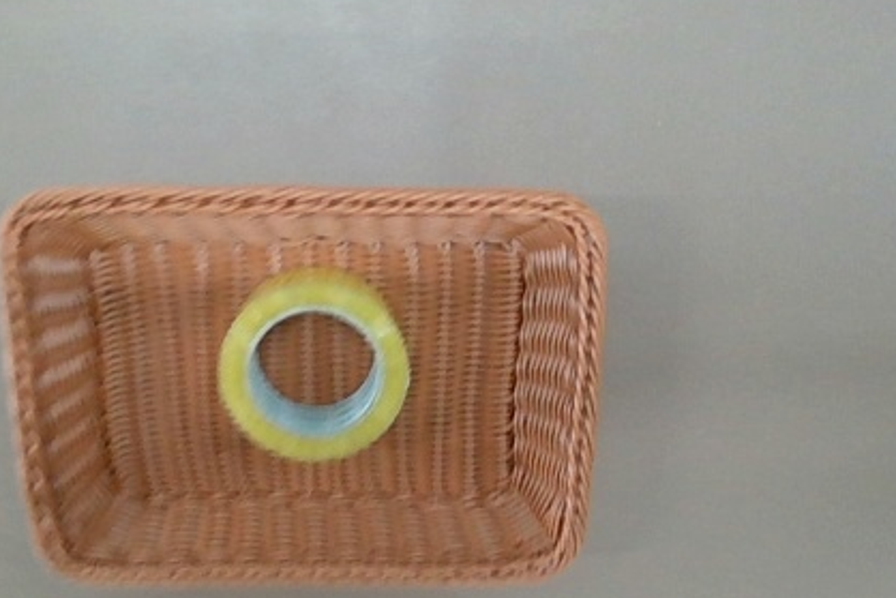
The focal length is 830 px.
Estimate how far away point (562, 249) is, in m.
0.487
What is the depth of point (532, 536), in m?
0.529
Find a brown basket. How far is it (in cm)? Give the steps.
Pixel: (127, 283)
Edges: (13, 385), (596, 385)
Size in pixels = 596 − 13 = 583 px
Actual size ≈ 34.0 cm
Distance from the camera = focal length × actual size / size in pixels = 830 × 34.0 / 583 = 48.4 cm
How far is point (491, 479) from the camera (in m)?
0.565
